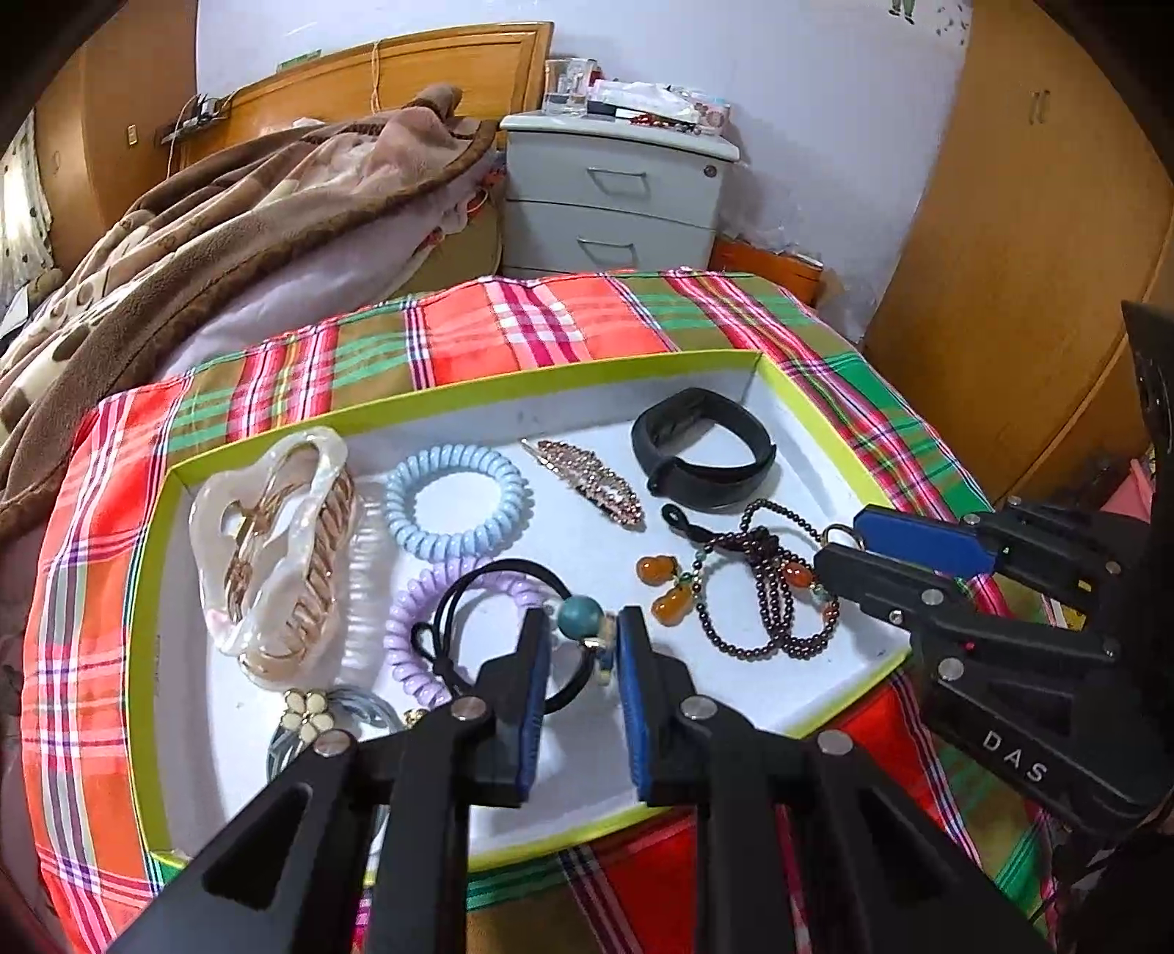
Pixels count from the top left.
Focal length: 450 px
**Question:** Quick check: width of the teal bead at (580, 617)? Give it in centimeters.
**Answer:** 1.3 centimeters

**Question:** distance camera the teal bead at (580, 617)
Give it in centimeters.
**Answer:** 12.9 centimeters

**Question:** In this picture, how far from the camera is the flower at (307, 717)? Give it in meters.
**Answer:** 0.103 meters

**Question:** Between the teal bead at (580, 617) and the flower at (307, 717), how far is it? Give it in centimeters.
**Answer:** 8.8 centimeters

